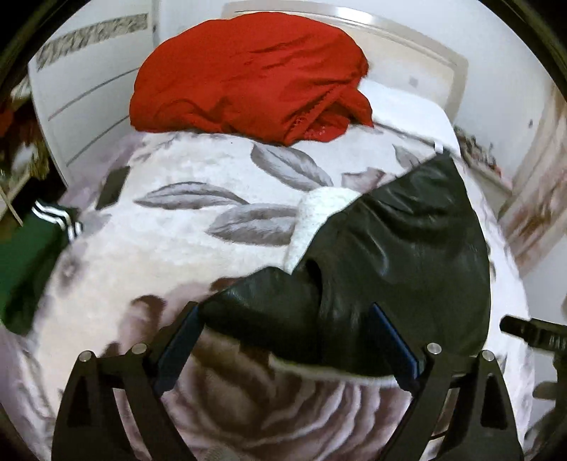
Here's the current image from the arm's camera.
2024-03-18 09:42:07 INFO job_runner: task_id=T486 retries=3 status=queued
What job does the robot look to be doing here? Probably handling or folding clothes
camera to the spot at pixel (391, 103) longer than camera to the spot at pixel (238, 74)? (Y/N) Y
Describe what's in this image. A black gripper is over a bed with leaf-patterned bedding, with a dark garment lying on it and a bunched-up red one near the headboard.
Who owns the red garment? Can't tell from the photo
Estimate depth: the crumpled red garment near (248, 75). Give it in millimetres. 596 millimeters
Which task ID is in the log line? The task ID is T486.
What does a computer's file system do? It organizes how files are stored, named and found on a storage device.
